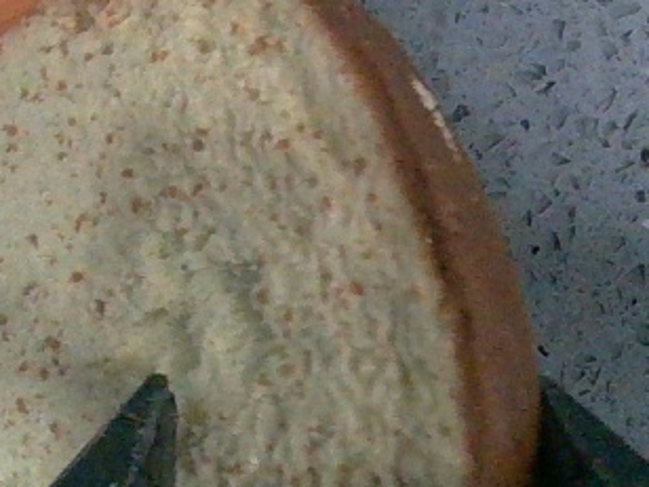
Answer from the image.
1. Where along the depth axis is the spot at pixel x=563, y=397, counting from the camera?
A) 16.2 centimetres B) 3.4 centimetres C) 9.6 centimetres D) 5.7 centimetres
C) 9.6 centimetres
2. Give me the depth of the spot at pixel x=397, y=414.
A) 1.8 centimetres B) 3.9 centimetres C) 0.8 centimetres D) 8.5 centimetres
D) 8.5 centimetres
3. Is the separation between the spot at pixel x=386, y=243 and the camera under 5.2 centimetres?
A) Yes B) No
B) No
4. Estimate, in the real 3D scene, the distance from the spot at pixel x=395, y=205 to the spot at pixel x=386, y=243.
0.4 centimetres.
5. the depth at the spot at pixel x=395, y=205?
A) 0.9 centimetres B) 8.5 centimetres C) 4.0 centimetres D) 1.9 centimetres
B) 8.5 centimetres
